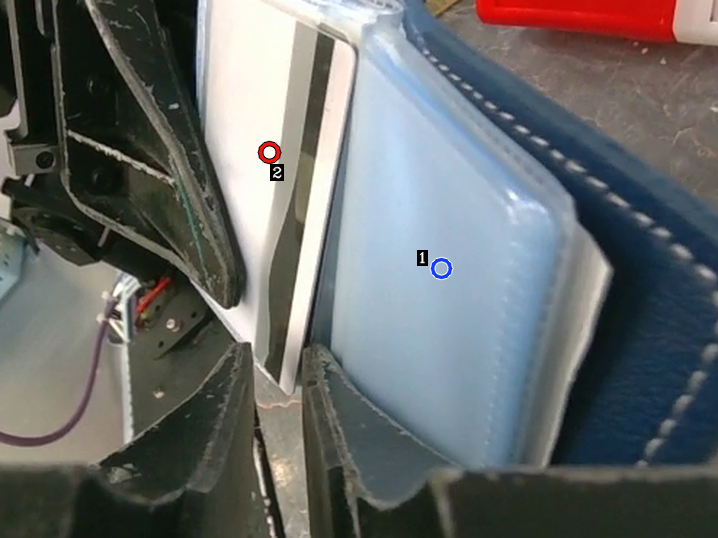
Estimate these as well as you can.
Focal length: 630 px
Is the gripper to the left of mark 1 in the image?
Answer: yes
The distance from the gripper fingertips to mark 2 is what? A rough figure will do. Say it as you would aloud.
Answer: five centimetres
